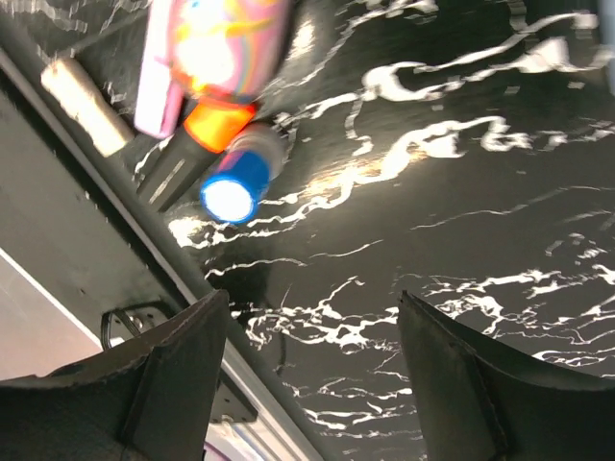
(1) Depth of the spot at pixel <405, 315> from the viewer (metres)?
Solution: Around 0.132 metres
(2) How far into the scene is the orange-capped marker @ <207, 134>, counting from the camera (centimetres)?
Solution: Around 21.0 centimetres
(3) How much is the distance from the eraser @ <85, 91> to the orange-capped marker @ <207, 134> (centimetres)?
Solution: Around 7.6 centimetres
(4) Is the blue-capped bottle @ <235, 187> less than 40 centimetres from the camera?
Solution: Yes
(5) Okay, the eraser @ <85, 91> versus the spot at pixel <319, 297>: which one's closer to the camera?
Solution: The eraser @ <85, 91>
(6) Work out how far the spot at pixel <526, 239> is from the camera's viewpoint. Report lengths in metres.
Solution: Around 0.241 metres
